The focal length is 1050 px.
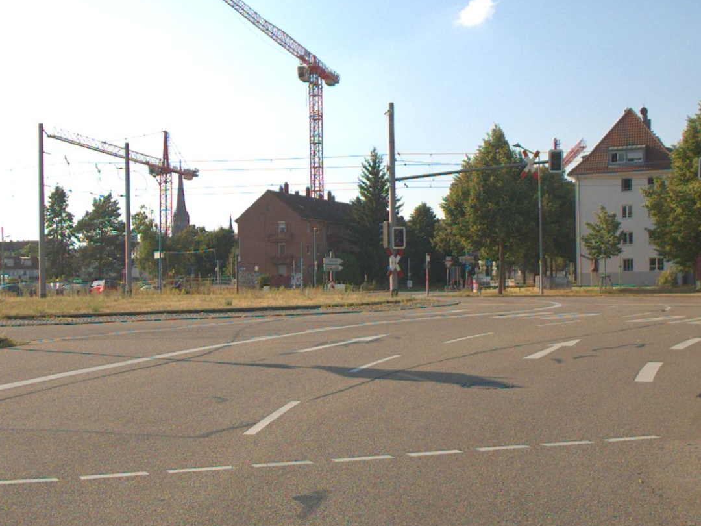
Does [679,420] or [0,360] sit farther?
[0,360]

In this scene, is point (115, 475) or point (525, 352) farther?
point (525, 352)

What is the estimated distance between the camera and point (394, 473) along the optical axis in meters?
8.14

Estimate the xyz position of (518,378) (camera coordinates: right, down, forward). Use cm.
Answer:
(239, 157, 1502)

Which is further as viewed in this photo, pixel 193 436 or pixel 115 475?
pixel 193 436

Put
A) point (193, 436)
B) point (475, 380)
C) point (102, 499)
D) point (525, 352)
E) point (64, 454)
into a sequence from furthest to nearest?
point (525, 352), point (475, 380), point (193, 436), point (64, 454), point (102, 499)

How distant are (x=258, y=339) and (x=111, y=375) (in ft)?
25.3

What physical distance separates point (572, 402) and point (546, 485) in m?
4.83

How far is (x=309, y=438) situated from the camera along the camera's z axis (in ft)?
32.1

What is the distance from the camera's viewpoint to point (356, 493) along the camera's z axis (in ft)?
24.2

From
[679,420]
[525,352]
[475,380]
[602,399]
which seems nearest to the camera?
[679,420]

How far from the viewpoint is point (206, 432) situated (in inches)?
400

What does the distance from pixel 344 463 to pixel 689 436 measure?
3.60m

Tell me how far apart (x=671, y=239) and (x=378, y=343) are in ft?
195

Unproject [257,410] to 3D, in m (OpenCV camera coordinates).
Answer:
(-1.04, 1.56, 11.64)

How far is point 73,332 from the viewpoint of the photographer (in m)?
25.4

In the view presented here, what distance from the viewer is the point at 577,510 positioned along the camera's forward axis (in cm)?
701

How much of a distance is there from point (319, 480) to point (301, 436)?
1.95 metres

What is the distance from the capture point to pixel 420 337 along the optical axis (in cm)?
2319

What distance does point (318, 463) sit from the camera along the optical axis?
8.53m

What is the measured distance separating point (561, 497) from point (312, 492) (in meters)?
1.74

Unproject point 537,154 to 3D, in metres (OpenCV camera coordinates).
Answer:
(8.51, -4.74, 48.44)

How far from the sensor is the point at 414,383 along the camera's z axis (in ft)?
47.5
